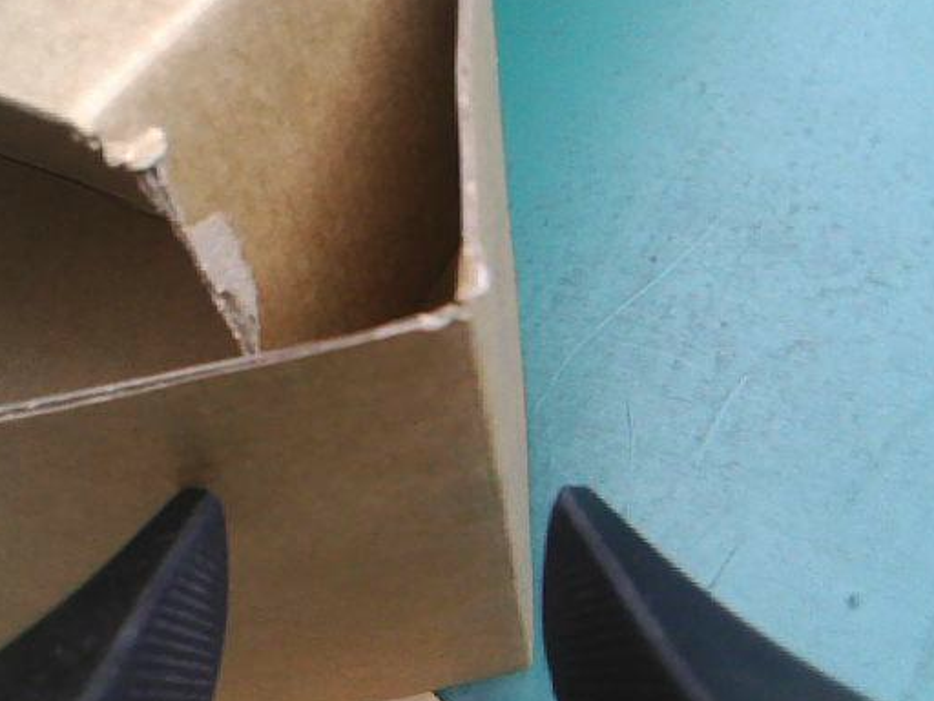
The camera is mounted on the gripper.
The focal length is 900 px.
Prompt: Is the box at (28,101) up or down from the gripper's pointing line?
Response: up

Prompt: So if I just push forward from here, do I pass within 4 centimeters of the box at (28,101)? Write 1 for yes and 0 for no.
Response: 0

